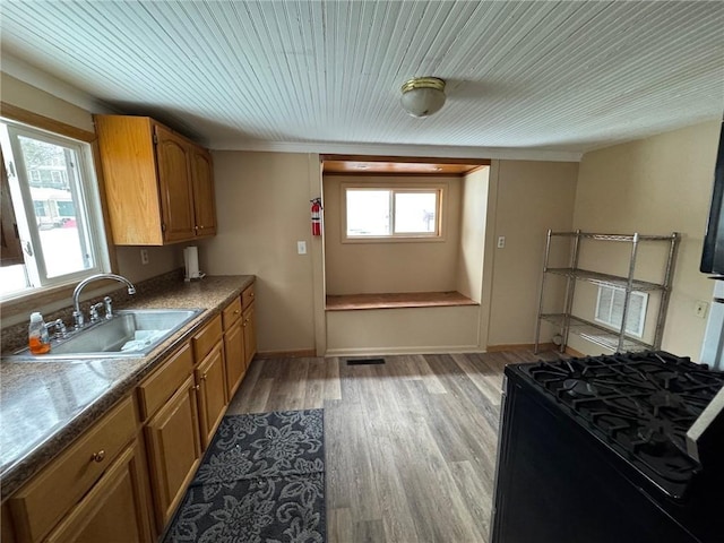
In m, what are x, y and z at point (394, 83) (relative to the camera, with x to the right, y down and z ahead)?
(0.17, -0.98, 1.55)

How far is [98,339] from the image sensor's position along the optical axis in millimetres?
1627

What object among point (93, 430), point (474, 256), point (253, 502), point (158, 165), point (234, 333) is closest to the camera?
point (93, 430)

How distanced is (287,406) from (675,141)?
365 cm

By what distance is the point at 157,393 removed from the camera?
129 centimetres

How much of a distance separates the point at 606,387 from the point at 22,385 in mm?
2007

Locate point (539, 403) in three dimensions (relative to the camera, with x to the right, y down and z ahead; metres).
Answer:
(0.58, 0.43, 0.98)

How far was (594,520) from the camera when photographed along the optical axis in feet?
2.53

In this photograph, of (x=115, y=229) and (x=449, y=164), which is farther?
(x=449, y=164)

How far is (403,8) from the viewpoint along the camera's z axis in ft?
3.29

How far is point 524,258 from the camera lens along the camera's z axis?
10.7 feet

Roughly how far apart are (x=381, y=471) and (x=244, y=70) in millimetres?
2284

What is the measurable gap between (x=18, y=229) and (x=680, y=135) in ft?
13.9

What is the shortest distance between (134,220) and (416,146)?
2.44m

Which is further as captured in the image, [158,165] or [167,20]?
[158,165]

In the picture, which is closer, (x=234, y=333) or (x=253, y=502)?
(x=253, y=502)

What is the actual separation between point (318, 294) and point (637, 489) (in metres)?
2.67

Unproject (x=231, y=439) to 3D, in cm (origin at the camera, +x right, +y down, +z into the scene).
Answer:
(-88, 113, 201)

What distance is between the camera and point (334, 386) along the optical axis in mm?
2674

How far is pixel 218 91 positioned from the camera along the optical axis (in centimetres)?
167

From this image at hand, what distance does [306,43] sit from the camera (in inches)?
47.2

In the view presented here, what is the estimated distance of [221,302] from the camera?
204 cm

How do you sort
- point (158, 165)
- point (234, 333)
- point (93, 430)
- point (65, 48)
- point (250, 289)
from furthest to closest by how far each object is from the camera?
point (250, 289), point (234, 333), point (158, 165), point (65, 48), point (93, 430)
